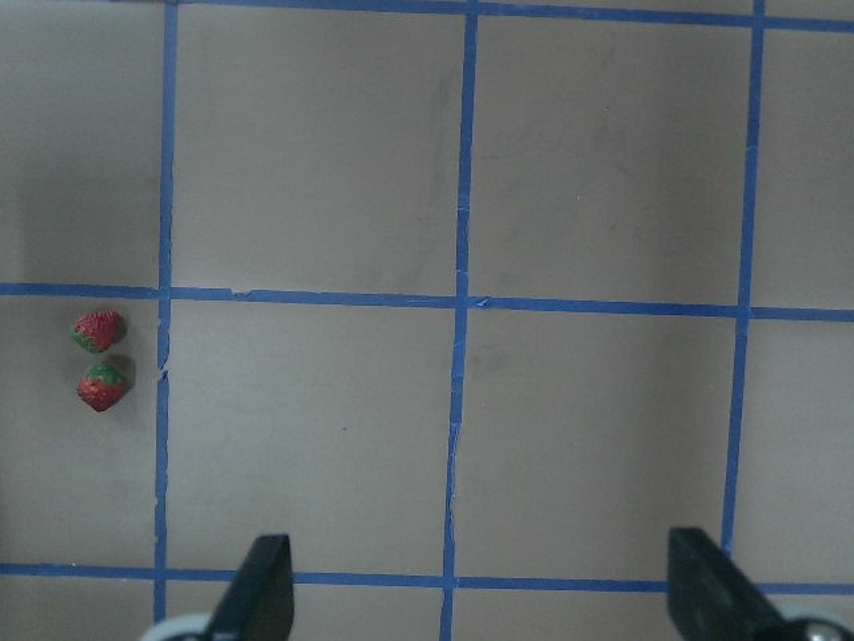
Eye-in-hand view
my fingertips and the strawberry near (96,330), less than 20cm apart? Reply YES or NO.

NO

